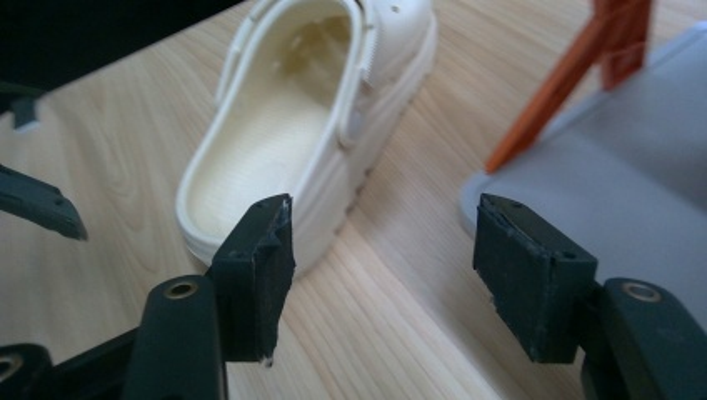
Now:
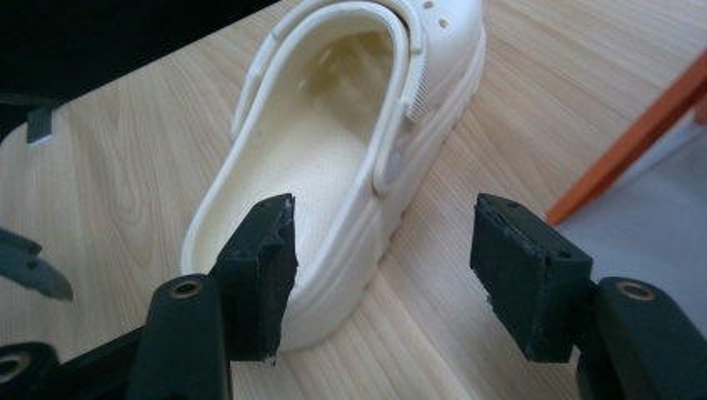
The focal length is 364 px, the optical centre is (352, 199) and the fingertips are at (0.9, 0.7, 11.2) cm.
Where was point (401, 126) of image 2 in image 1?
[359, 89]
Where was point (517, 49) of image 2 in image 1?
[465, 36]
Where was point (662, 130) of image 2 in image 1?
[568, 90]
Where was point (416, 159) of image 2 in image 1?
[376, 123]
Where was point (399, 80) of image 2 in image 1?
[356, 51]
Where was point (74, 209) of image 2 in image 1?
[66, 186]
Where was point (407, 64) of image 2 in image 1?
[363, 37]
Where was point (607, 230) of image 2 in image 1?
[533, 176]
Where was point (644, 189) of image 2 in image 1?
[565, 143]
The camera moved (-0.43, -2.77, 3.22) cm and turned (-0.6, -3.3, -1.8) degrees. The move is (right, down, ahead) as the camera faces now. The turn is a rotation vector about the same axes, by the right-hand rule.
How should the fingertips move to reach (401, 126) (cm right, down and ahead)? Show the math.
Same point in image 1: (359, 89)
Lens distortion: small
With the camera's turn undone = (359, 89) rotated by (0.6, 3.3, 1.8) degrees = (384, 85)
Parallax in y = 85 - 126 = -41 px
Pixels from centre = 85 - 199 = -114 px
Depth = (focal length * move down - pixels from centre * move ahead) / parallax = (364 * (-2.77) - (-114) * 3.22) / (-41) = (-1008.28 - (-367.08)) / (-41) = -641.2 / (-41) = 15.6 cm
Right of the camera = (x - centre x) * depth / focal length = (401 - 352) * 15.6 / 364 = 2.1 cm
Down from the camera = (y - centre y) * depth / focal length = (126 - 199) * 15.6 / 364 = -3.1 cm
From the fingertips = (right, down, depth) - fingertips = (2.1, -3.1, 15.6) - (0.9, 0.7, 11.2) = (1.2, -3.8, 4.4) cm
Would closing now pinch that exact spot? no
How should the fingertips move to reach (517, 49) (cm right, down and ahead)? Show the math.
Same point in image 1: (465, 36)
Lens distortion: small
With the camera's turn undone = (465, 36) rotated by (0.6, 3.3, 1.8) degrees = (494, 32)
Parallax in x = 494 - 517 = -23 px
Pixels from centre = 494 - 352 = 142 px
Depth = (focal length * move right - pixels from centre * move ahead) / parallax = (364 * (-0.43) - 142 * 3.22) / (-23) = (-156.52 - 457.24) / (-23) = -613.76 / (-23) = 26.7 cm
Right of the camera ~ 12.2 cm
Down from the camera ~ -11.2 cm
From the fingertips = (right, down, depth) - fingertips = (12.2, -11.2, 26.7) - (0.9, 0.7, 11.2) = (11.3, -11.9, 15.5) cm
Would closing now pinch that exact spot? no
